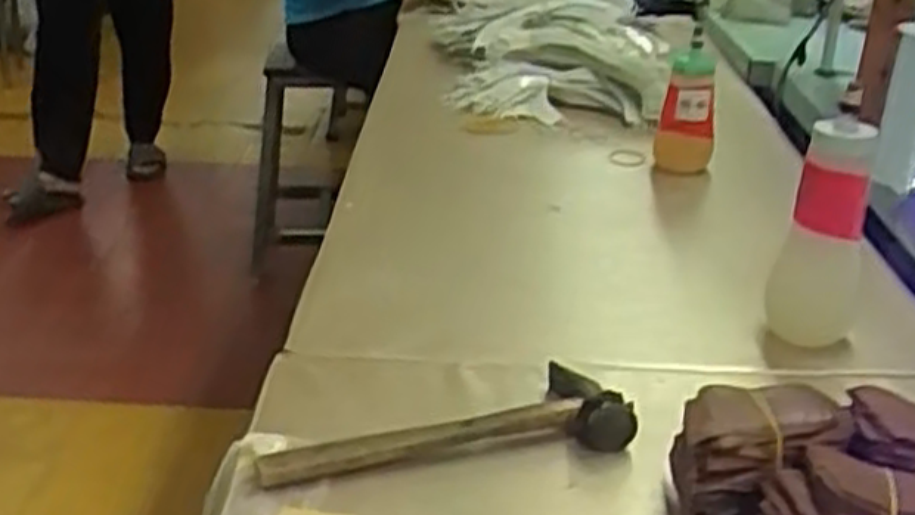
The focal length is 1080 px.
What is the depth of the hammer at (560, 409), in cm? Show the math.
Edges: (253, 462), (638, 419)
Actual span parallel to the image plane ≈ 25.7 cm
Apparent span = sqrt((638 - 253)^2 + (462 - 419)^2) = 387 px
Depth = focal length * actual span / apparent span = 1080 * 25.7 / 387 = 71.7 cm
